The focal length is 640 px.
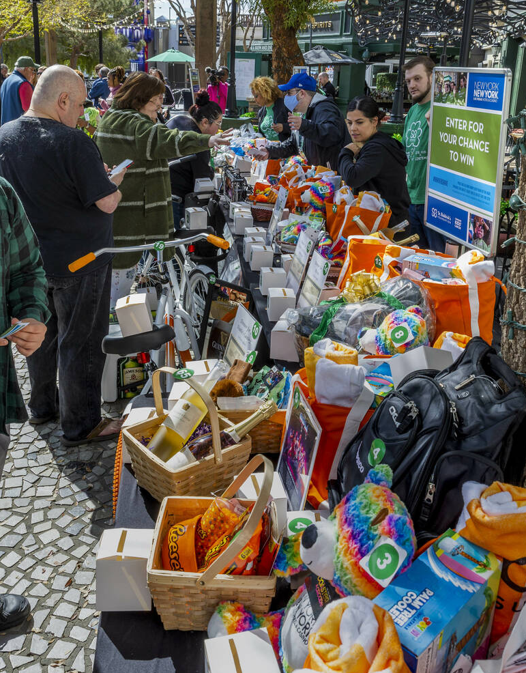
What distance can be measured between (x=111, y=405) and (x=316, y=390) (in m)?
2.64

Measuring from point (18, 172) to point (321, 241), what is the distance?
1592 millimetres

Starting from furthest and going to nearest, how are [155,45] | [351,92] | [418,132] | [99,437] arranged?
[155,45] → [351,92] → [418,132] → [99,437]

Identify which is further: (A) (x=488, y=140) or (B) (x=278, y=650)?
(A) (x=488, y=140)

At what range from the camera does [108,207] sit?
331 centimetres

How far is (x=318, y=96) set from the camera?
18.0 feet

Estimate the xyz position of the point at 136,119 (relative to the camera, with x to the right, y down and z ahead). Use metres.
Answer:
(-0.78, -1.34, 3.92)

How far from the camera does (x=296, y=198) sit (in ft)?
14.4

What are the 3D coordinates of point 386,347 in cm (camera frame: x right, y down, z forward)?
(42, 4, 215)

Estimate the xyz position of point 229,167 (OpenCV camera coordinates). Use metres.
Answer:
(-0.38, -1.92, 7.21)

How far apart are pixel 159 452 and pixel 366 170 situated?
102 inches

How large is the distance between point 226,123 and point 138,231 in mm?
12378

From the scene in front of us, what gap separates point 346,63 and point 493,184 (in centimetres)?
1498

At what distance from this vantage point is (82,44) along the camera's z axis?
138 ft

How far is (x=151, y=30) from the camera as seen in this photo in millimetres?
54415

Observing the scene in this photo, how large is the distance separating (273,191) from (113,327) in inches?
79.4

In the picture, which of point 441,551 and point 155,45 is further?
point 155,45

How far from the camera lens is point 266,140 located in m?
7.22

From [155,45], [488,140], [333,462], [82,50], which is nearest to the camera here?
[333,462]

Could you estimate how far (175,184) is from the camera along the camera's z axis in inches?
233

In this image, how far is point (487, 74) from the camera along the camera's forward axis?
88.1 inches

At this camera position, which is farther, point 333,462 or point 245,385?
point 245,385

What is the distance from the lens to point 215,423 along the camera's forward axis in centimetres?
182
